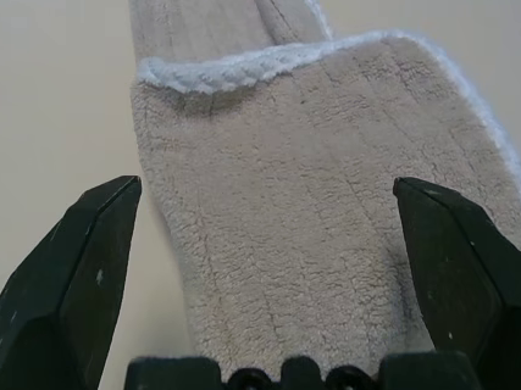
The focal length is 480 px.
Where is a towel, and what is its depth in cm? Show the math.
Position in the image: (277, 126)
Edges: (139, 148), (448, 57)
Span in the image = √((448 − 139)² + (148 − 57)²) = 322 px
True span ≈ 13.1 cm
Distance = focal length × true span ÷ span in the image = 480 × 13.1 ÷ 322 = 19.5 cm
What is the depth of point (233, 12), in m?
0.26
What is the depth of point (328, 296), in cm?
15.8
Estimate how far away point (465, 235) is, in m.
0.09
